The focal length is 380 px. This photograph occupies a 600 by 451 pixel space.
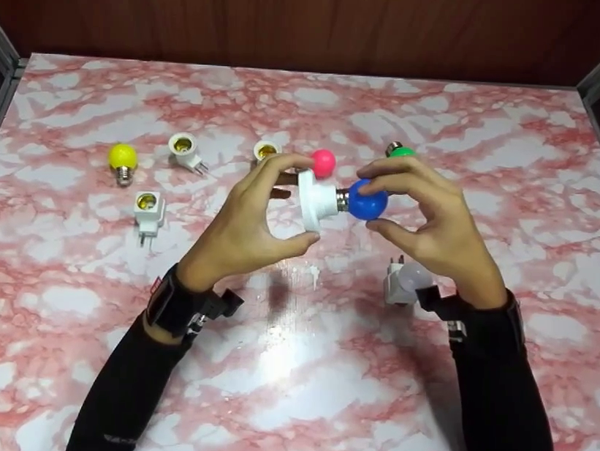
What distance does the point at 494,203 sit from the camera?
0.697 metres

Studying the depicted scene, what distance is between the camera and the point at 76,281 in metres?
0.537

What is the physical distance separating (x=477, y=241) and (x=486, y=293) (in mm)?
53

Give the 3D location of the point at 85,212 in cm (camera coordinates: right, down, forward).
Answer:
(-34.6, -2.1, 58.5)

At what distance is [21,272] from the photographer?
53.1cm

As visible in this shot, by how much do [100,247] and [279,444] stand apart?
1.251 ft

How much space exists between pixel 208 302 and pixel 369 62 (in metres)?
0.621

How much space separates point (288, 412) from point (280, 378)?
0.043 metres

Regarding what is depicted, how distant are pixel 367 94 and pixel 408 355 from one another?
48.2 centimetres

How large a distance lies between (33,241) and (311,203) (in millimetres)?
454

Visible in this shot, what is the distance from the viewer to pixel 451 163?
0.722 meters

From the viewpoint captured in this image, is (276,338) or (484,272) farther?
(276,338)

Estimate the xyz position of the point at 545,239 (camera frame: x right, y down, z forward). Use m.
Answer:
(0.395, 0.023, 0.680)

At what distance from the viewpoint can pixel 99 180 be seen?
2.011ft

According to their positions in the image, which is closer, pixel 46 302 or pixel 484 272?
pixel 484 272

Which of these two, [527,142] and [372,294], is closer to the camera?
[372,294]

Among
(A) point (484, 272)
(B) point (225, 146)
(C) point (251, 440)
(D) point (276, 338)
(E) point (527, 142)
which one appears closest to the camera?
(A) point (484, 272)

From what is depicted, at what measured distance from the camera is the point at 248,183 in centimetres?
38.7

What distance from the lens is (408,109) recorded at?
2.511 ft

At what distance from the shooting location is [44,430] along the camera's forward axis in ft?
1.489

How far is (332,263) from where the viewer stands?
1.998 ft

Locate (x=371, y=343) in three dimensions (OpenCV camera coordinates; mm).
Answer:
(100, 168, 567)

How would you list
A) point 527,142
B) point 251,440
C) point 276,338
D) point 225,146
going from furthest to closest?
point 527,142
point 225,146
point 276,338
point 251,440
